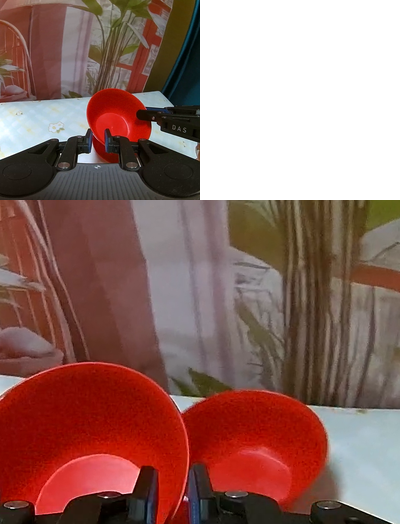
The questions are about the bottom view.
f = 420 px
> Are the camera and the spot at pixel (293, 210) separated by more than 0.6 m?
No.
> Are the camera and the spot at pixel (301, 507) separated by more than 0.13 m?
Yes.
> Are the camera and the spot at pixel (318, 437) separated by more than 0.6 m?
No.
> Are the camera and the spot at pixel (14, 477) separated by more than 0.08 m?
Yes.
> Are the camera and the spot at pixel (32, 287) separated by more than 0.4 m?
Yes.
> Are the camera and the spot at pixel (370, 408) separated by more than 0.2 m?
Yes.
